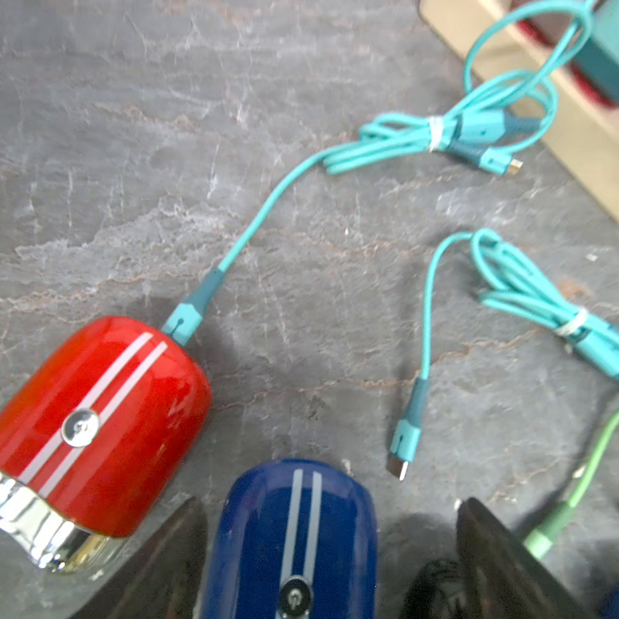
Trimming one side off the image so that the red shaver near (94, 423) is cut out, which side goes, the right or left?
Left
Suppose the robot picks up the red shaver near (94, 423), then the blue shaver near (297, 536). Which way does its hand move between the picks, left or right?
Right
